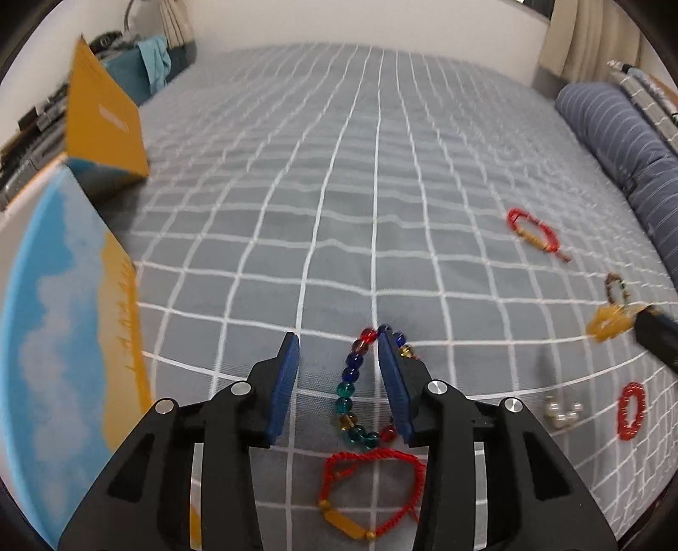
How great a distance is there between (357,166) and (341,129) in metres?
0.12

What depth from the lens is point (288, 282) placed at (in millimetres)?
180

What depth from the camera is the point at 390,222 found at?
8.69 inches

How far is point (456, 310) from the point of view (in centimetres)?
16.9

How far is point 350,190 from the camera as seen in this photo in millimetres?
245

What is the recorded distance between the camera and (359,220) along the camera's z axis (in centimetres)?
22.0

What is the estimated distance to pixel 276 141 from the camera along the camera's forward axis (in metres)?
0.32

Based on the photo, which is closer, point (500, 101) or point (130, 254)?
point (130, 254)

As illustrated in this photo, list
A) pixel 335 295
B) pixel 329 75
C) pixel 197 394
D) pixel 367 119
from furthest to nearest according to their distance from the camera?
pixel 329 75, pixel 367 119, pixel 335 295, pixel 197 394

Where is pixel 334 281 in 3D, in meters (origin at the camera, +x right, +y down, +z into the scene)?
(-0.001, 0.002, 0.183)

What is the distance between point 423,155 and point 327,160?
13.0 cm

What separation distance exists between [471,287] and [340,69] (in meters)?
0.72

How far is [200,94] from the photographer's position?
0.52 metres

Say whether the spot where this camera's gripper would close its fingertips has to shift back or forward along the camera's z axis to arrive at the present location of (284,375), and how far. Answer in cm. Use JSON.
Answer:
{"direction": "back", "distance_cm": 4.0}

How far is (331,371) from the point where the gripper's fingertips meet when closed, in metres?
0.03

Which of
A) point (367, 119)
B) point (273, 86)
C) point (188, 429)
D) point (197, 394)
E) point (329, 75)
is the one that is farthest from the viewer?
point (329, 75)

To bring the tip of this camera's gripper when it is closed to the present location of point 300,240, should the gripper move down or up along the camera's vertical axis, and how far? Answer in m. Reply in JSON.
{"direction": "up", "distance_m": 0.065}

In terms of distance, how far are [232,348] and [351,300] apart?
0.08 m

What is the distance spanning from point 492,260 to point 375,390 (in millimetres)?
149

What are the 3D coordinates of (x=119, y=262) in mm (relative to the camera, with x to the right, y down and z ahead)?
(-174, -13, 154)

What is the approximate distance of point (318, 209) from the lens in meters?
0.23

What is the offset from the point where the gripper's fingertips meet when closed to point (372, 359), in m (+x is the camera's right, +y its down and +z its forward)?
(0.022, 0.014, 0.022)

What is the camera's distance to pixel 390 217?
224 mm

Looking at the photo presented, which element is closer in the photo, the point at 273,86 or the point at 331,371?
the point at 331,371

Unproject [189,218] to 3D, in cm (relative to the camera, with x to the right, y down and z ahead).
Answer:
(-14.3, -5.8, 21.9)

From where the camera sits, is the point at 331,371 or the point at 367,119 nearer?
the point at 331,371

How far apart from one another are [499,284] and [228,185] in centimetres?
27.8
